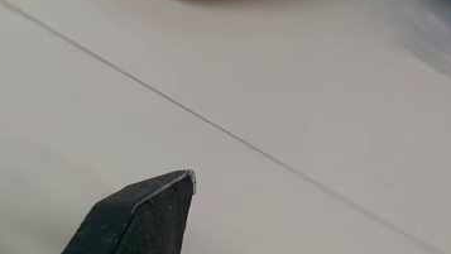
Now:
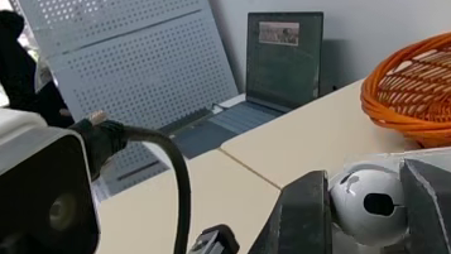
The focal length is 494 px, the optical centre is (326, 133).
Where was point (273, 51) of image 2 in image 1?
out of view
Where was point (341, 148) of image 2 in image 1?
out of view
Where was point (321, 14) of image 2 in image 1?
out of view
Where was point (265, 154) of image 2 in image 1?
out of view
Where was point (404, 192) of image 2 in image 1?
on the gripper
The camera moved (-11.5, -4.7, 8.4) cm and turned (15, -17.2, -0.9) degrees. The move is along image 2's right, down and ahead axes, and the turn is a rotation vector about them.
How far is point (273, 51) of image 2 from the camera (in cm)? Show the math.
Same point in image 1: out of view, so can't triangulate
Estimated depth ≈ 118.0 cm
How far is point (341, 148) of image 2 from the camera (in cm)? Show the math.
Same point in image 1: out of view, so can't triangulate
Estimated depth ≈ 60.2 cm
